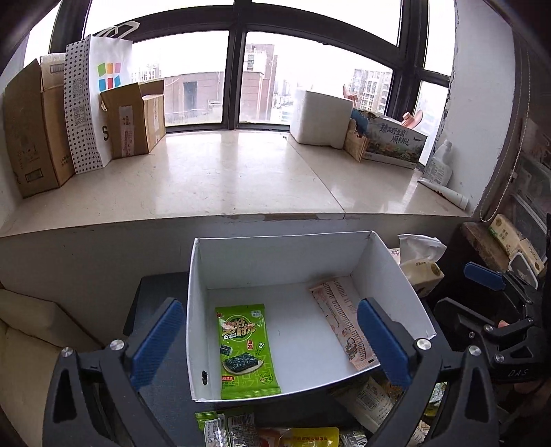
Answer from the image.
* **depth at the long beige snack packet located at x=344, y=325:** 30.6 cm
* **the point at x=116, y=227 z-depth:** 27.2 cm
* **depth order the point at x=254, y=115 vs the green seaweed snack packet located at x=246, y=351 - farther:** the point at x=254, y=115
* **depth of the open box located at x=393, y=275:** 28.5 cm
